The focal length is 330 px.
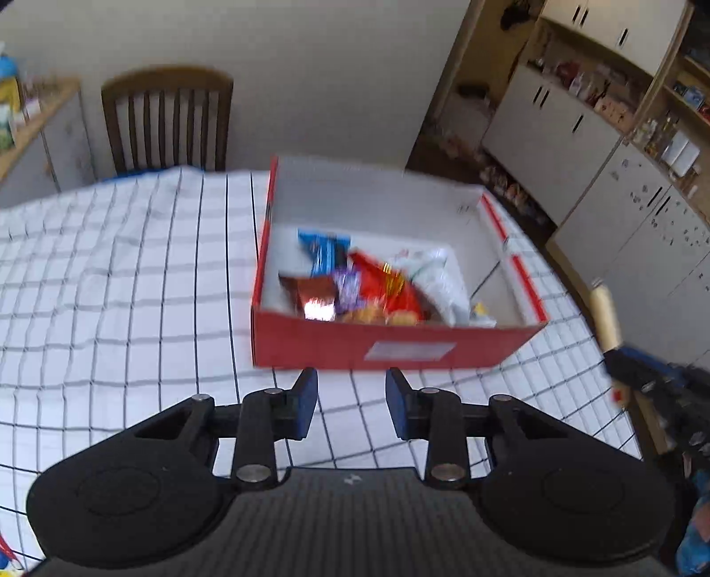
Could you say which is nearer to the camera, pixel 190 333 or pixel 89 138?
pixel 190 333

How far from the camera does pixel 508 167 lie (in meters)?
2.14

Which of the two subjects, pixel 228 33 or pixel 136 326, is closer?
pixel 136 326

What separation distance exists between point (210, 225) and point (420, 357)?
0.30 m

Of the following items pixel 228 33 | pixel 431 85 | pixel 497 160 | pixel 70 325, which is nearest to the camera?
pixel 70 325

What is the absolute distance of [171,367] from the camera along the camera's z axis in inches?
11.12

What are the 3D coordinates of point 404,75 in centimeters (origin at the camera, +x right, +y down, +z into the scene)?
(19.6, -80.4, 100.7)

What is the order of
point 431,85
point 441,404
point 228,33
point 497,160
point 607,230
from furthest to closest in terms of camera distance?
point 497,160 > point 607,230 > point 431,85 > point 228,33 > point 441,404

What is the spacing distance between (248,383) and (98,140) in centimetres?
107.5

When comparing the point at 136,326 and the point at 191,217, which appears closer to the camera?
the point at 136,326

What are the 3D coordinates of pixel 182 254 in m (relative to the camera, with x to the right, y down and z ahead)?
(-0.203, -0.049, 0.363)

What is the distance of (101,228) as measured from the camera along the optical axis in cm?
34.9

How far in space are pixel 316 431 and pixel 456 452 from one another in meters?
0.24

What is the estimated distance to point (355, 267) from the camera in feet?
1.08

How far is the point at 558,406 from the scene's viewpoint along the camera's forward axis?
1.178 feet

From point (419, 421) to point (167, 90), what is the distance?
3.578 feet

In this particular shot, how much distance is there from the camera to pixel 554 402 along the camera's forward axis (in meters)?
0.36

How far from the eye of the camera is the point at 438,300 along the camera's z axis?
31.4 centimetres

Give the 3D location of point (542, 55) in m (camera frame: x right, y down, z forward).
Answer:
(1.440, -1.800, 1.678)

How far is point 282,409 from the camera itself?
9.8cm

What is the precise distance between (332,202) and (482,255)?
203mm

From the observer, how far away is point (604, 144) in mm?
1376

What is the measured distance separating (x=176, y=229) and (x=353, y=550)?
0.43 meters
